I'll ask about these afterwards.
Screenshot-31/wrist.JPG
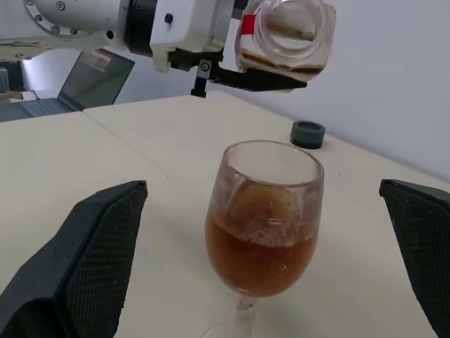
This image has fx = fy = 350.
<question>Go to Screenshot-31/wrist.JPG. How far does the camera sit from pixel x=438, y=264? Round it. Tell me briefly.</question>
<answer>8 cm from the camera.</answer>
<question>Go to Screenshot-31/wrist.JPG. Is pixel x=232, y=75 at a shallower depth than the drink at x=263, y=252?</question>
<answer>No.</answer>
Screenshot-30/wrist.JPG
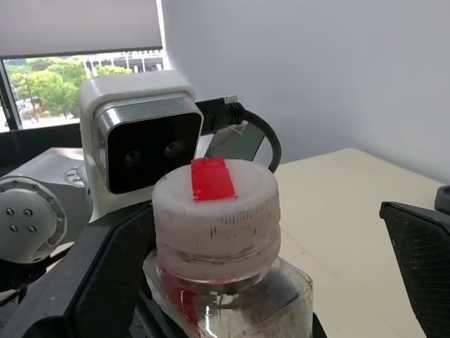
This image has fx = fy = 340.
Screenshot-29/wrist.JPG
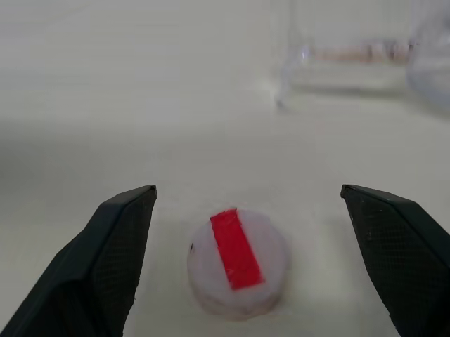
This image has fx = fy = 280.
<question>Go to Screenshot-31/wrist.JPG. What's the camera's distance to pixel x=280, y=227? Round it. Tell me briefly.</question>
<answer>I'd estimate 18 cm.</answer>
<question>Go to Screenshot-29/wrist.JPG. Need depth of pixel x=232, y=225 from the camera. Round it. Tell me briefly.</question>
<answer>Somewhere near 10 cm.</answer>
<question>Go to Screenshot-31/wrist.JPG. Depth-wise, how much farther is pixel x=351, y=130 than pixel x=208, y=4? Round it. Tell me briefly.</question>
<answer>Around 49 cm deeper.</answer>
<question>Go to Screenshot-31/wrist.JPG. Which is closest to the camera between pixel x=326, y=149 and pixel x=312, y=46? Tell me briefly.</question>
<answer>That would be pixel x=312, y=46.</answer>
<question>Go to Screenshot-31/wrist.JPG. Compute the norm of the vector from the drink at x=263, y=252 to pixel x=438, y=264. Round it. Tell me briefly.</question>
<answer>Estimated: 11 cm.</answer>
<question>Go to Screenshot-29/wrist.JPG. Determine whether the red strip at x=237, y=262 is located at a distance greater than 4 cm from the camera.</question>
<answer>Yes.</answer>
